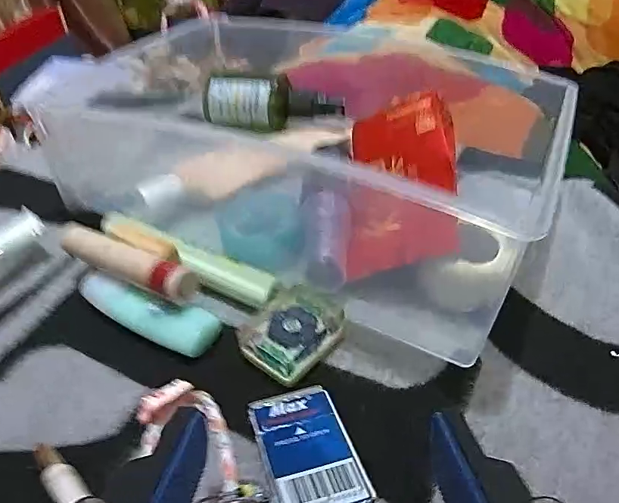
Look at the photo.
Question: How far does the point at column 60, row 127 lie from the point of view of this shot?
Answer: 21.7 centimeters

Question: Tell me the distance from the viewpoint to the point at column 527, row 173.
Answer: 26.6 centimeters

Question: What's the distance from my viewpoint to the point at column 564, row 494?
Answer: 12.9 centimeters

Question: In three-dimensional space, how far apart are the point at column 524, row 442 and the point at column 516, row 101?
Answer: 18.9 centimeters

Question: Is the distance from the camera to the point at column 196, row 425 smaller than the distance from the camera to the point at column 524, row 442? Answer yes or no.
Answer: yes

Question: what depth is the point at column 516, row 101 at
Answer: 24.3 centimeters

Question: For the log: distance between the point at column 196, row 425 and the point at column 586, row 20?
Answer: 88.3 centimeters

